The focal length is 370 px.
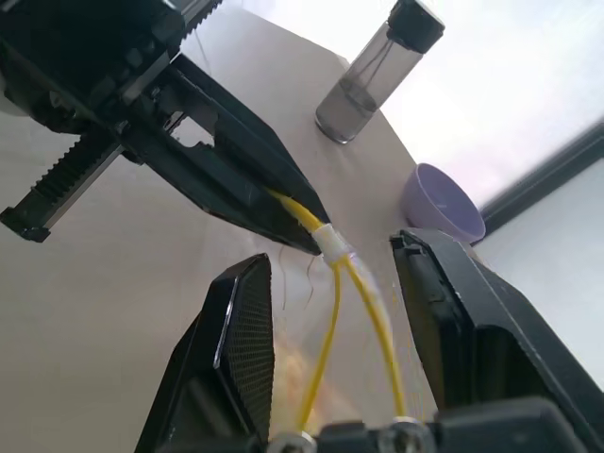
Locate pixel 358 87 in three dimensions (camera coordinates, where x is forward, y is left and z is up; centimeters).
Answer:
(51.0, -8.6, 19.1)

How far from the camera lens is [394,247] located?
0.09 m

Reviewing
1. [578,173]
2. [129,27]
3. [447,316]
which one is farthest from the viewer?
[578,173]

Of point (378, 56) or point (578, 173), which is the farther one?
point (578, 173)

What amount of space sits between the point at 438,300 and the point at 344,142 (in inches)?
19.11

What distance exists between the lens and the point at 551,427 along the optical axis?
0.148ft

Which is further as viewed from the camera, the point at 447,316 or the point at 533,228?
the point at 533,228

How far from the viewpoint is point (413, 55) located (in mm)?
468

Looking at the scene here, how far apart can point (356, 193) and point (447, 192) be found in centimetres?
18.7

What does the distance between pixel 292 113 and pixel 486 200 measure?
537mm

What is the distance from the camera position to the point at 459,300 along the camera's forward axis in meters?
0.06

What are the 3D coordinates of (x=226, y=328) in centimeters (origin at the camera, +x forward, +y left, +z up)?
(6.8, 1.3, -1.9)

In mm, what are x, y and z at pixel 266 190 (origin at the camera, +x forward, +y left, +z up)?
(117, 9, 11)

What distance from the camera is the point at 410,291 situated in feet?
0.25

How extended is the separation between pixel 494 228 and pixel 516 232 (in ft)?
0.14

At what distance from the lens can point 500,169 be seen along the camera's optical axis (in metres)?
0.78

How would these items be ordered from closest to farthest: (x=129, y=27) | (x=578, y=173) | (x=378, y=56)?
(x=129, y=27) → (x=378, y=56) → (x=578, y=173)

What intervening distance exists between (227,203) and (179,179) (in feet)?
0.05

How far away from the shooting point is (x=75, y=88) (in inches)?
3.67

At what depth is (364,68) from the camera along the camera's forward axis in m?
0.50

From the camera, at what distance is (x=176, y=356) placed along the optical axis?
0.221ft

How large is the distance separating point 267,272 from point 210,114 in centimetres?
5.5

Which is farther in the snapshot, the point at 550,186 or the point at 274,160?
the point at 550,186
